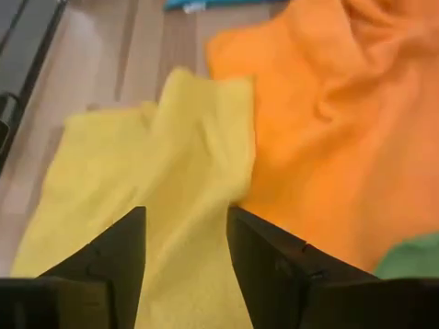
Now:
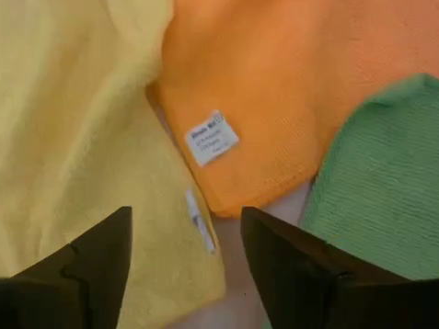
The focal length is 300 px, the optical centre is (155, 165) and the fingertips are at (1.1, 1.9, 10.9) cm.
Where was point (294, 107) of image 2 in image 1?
[344, 233]
